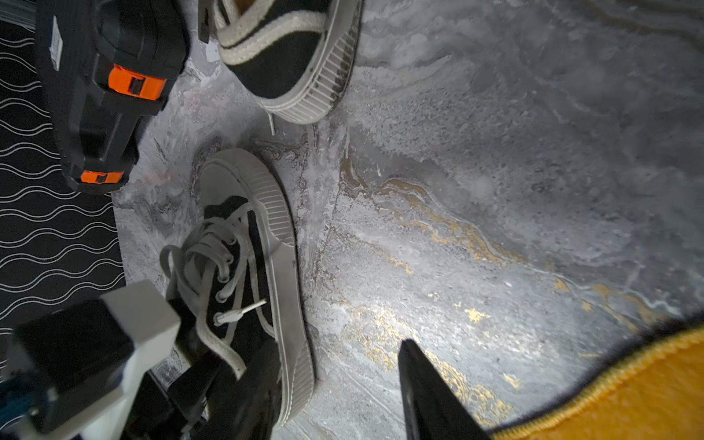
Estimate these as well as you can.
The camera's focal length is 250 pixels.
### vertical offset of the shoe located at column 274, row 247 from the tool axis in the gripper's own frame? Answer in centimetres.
You'd move 3.1 cm down.

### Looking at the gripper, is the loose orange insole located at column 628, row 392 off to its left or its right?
Right!

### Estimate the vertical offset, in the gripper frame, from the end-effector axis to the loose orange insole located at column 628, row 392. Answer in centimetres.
Go 3.2 cm down.

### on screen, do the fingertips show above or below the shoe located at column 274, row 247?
In the photo, the fingertips are below the shoe located at column 274, row 247.

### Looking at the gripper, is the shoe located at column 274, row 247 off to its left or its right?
Left!

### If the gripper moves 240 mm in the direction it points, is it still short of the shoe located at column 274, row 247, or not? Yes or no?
no

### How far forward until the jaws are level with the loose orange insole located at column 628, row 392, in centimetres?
The loose orange insole located at column 628, row 392: 0.7 cm.

